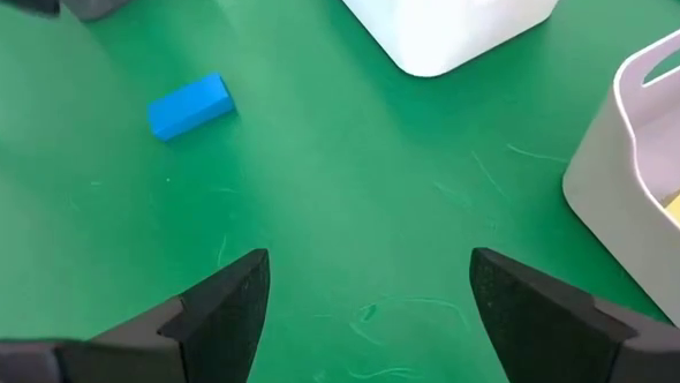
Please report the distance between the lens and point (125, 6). Around 359 millimetres
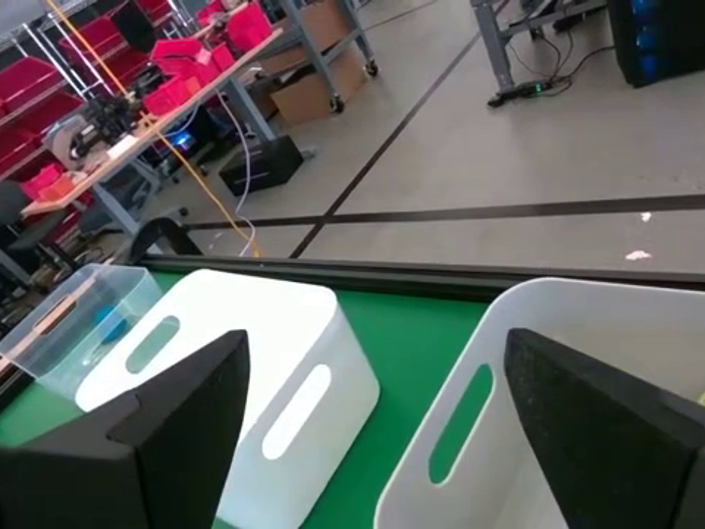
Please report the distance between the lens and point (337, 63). Around 3499 millimetres
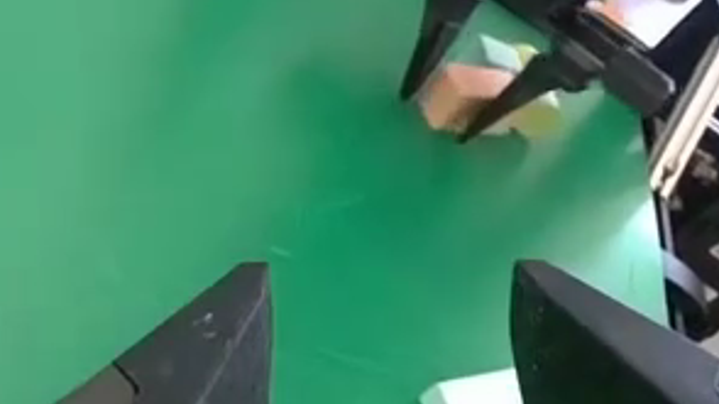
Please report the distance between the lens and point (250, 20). Around 436 millimetres
